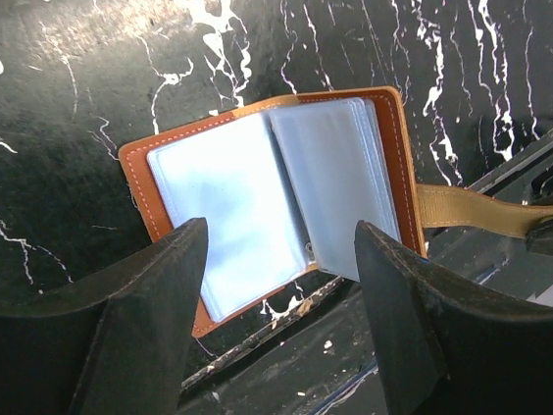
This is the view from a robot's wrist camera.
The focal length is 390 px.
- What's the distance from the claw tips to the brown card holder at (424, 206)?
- ~62 millimeters.
